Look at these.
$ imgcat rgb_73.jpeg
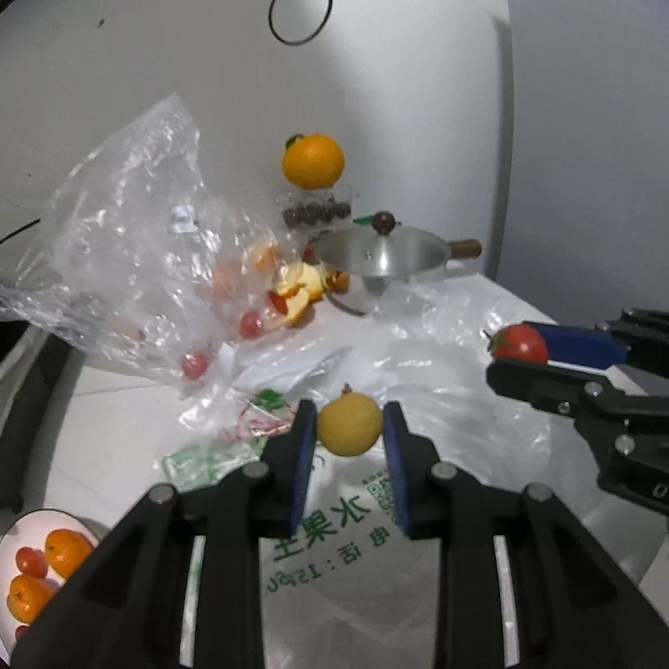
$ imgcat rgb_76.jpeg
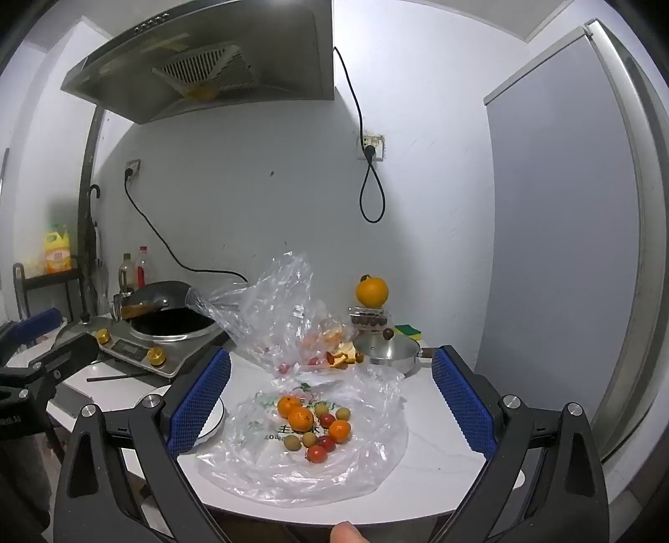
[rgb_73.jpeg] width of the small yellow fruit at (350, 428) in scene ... 2.5 cm
